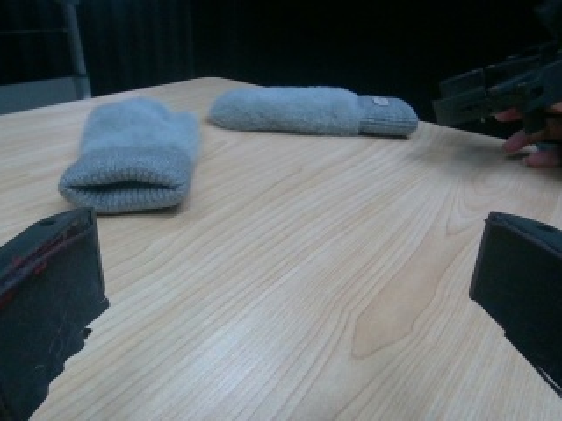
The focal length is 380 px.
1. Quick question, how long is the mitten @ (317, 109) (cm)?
Estimated 21.6 cm.
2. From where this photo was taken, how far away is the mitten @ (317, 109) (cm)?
It's about 39.7 cm away.
